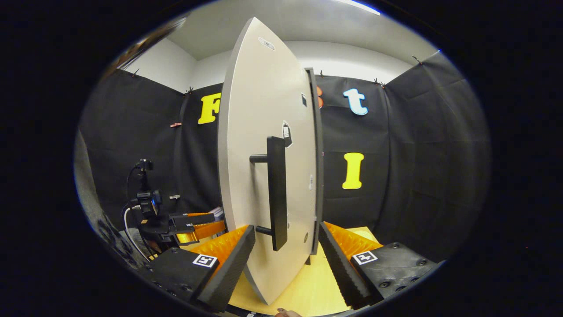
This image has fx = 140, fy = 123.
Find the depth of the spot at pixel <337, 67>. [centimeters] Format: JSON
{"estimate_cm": 96.1}
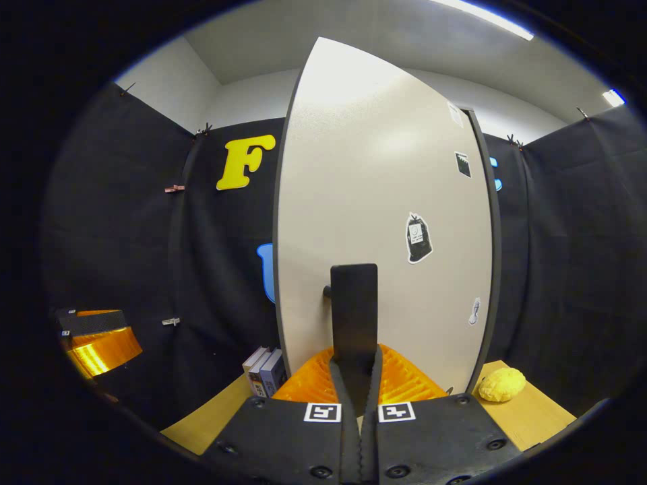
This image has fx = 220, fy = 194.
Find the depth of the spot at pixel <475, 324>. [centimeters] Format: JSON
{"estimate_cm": 24.4}
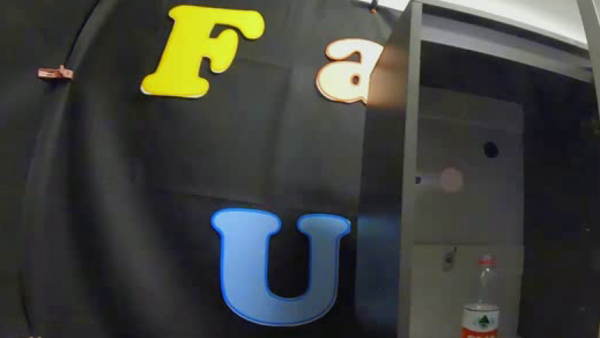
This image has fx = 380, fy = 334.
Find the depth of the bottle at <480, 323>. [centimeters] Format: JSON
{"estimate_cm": 48.5}
